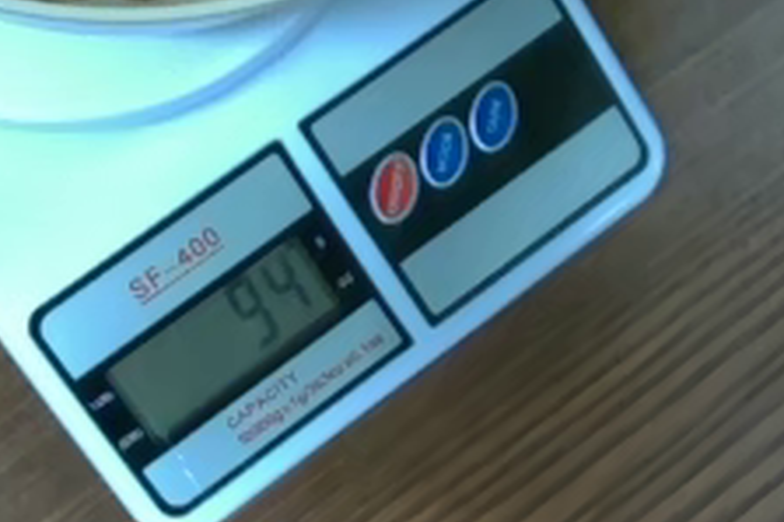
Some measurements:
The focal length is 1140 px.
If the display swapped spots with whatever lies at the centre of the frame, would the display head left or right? Right.
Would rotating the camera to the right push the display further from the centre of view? Yes.
